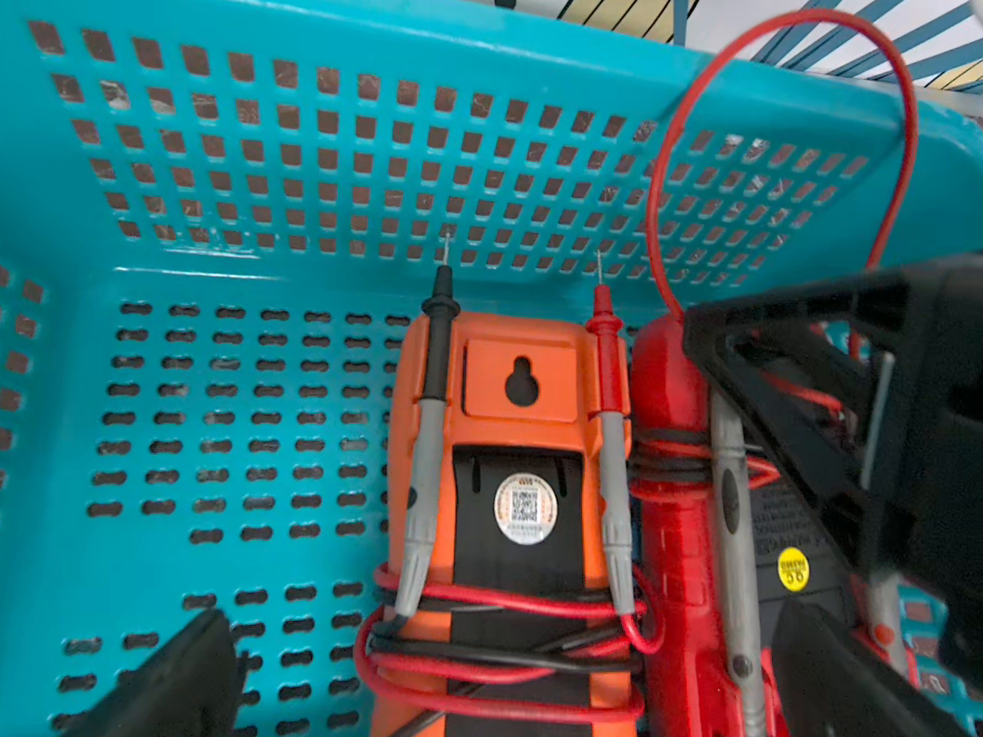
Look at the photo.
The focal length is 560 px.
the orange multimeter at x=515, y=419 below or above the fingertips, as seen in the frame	above
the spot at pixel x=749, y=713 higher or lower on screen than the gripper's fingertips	lower
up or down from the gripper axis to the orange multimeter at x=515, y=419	down
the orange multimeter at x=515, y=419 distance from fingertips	9.3 centimeters
